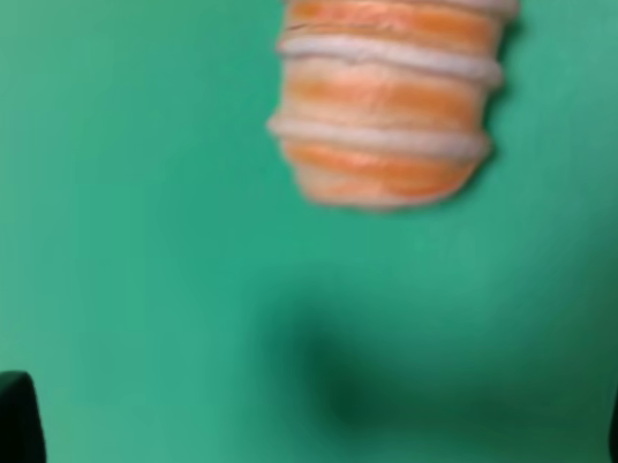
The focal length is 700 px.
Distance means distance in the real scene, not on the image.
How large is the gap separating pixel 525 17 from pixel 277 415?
14.8cm

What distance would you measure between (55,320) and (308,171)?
9.6cm

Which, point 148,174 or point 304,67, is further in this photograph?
point 148,174

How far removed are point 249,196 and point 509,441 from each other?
0.392 ft

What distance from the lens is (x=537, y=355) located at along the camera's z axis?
23.2cm

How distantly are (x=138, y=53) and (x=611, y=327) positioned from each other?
17.4 cm

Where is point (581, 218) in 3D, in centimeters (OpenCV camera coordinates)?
(8.7, -0.4, 22.6)

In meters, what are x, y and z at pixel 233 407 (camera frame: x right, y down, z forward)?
(-0.025, 0.058, 0.229)

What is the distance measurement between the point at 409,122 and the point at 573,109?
69mm

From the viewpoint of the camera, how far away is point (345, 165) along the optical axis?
0.188m

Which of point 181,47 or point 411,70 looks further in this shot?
point 181,47

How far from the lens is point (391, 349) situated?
23.0 centimetres

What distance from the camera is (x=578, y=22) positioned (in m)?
0.218

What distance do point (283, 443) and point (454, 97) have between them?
0.411 ft

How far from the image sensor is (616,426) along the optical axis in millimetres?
124

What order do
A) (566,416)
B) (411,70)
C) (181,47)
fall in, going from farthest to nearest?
(566,416)
(181,47)
(411,70)

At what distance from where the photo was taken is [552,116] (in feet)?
0.726

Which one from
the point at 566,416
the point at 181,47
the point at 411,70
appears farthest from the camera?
the point at 566,416

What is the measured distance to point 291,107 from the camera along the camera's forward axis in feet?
0.636

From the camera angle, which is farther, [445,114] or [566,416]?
[566,416]

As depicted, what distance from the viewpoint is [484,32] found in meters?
0.184

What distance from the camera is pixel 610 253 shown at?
9.00 inches

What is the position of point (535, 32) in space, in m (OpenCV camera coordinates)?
(0.069, -0.061, 0.218)
